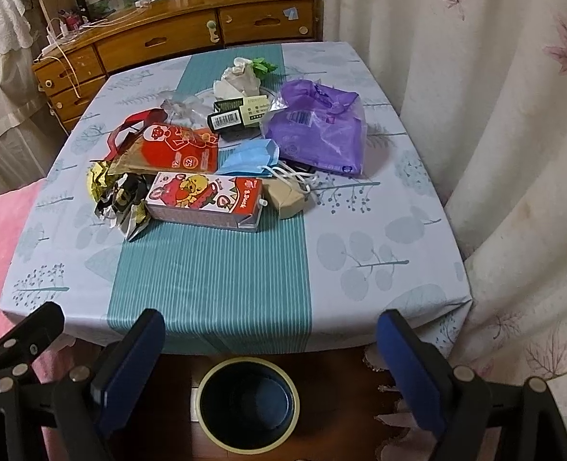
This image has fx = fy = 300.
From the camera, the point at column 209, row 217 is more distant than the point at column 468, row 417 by 10.7 inches.
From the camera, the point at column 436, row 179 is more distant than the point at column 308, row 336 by 5.4 inches.
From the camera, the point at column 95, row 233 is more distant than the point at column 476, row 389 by 11.2 inches.
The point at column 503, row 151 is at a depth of 10.1 inches.
